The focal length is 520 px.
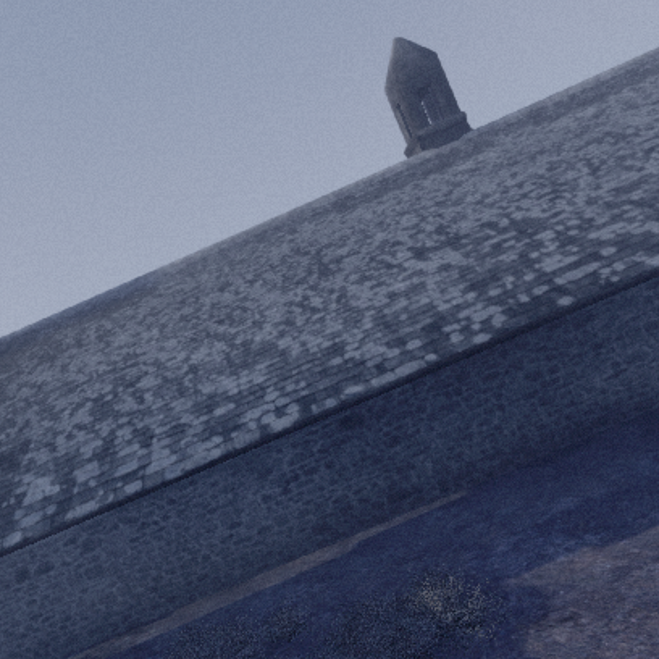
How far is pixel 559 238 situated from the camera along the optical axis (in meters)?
14.2

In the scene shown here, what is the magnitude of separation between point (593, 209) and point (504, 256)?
2.71 meters

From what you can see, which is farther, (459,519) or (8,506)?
(8,506)

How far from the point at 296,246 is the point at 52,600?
12.2 meters

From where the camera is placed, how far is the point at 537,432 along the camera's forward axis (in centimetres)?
1212

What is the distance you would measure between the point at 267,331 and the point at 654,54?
1669 cm

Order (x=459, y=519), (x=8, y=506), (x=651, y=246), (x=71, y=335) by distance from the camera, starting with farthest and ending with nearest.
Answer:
(x=71, y=335)
(x=651, y=246)
(x=8, y=506)
(x=459, y=519)

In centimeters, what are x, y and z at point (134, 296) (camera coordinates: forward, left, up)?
(1711, 663, 109)

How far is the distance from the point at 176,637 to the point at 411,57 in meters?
19.4

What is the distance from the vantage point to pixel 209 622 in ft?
28.9

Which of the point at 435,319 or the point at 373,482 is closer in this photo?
the point at 373,482

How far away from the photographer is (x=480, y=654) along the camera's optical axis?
5.84 metres

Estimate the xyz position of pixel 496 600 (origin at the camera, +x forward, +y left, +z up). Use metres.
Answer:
(6.99, -2.27, -3.72)

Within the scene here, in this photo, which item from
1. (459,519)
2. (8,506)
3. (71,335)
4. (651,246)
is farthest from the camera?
(71,335)

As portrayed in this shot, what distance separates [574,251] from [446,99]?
869cm

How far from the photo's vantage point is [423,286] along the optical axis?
13.9 metres

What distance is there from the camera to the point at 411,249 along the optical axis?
15.4 m

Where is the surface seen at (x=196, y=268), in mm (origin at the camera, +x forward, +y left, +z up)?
(17521, 4581, 1996)

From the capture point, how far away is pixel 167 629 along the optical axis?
9888 millimetres

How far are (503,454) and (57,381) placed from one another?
1229 centimetres

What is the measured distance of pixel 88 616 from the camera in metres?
10.6

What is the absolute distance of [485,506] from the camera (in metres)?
10.4
